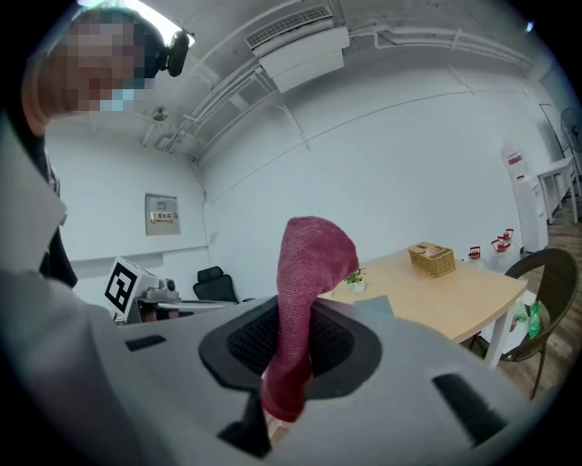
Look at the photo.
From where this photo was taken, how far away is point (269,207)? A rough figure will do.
Point (269,207) sits about 163 cm away.
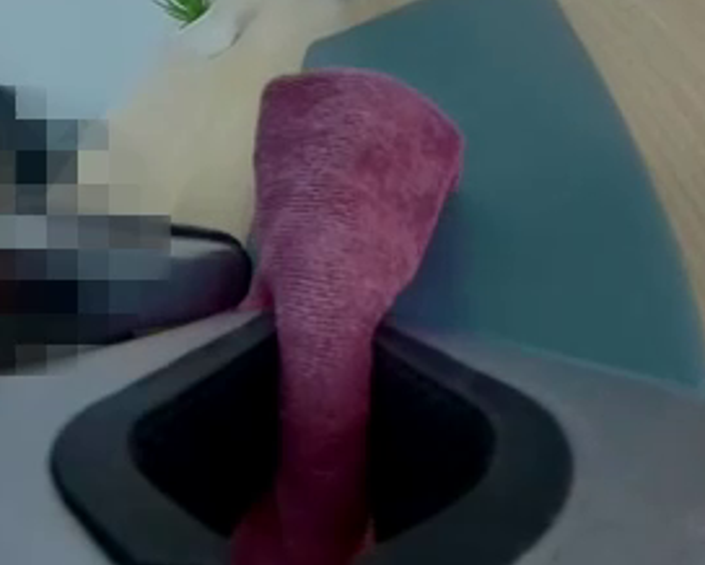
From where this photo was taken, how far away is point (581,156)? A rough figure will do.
Point (581,156) sits about 11 cm away.
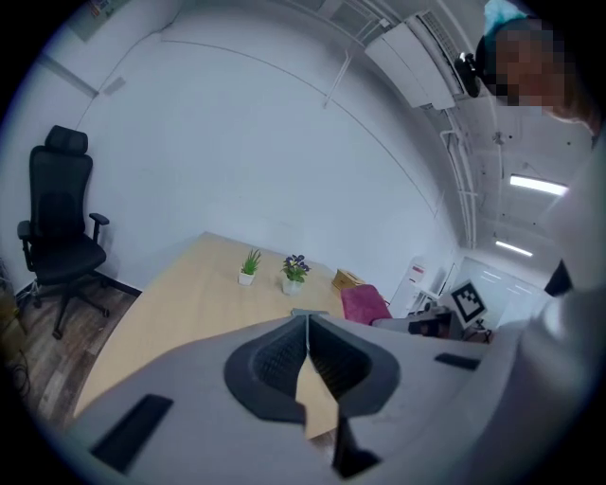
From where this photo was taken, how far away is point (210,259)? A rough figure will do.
Point (210,259) sits about 55 cm away.
